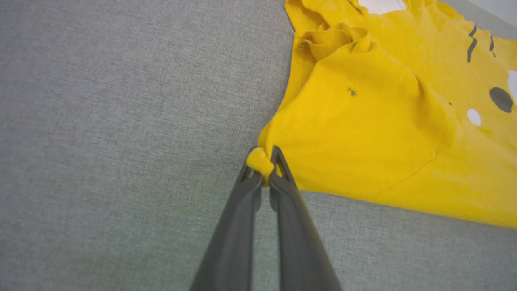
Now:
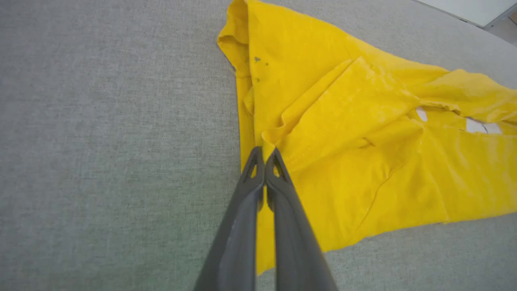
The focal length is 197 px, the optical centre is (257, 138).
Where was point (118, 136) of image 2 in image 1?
[198, 59]
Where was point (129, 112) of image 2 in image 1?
[210, 43]
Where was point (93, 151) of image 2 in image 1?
[176, 65]
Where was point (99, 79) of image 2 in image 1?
[190, 12]
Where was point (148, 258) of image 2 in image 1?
[202, 157]
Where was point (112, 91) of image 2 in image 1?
[199, 24]
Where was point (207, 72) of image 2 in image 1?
[278, 25]
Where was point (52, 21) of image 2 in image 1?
out of view
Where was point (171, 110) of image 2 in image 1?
[243, 49]
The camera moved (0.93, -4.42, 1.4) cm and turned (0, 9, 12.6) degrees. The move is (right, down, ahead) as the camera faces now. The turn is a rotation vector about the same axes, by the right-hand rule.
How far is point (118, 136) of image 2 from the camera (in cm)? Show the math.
Same point in image 1: (198, 59)
Lens distortion: small
With the camera's turn undone = (198, 59) rotated by (0, -9, -12.6) degrees = (145, 73)
Parallax in y = 73 − 136 = -63 px
Pixels from centre = 73 − 138 = -65 px
Depth = (focal length × move down − pixels from centre × move ahead) / parallax = (197 × (-4.42) − (-65) × 1.4) / (-63) = (-870.74 − (-91)) / (-63) = -779.74 / (-63) = 12.4 cm
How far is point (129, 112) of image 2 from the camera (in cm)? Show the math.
Same point in image 1: (210, 43)
Lens distortion: small
With the camera's turn undone = (210, 43) rotated by (0, -9, -12.6) degrees = (155, 54)
Parallax in y = 54 − 112 = -58 px
Pixels from centre = 54 − 138 = -84 px
Depth = (focal length × move down − pixels from centre × move ahead) / parallax = (197 × (-4.42) − (-84) × 1.4) / (-58) = (-870.74 − (-117.6)) / (-58) = -753.14 / (-58) = 13.0 cm
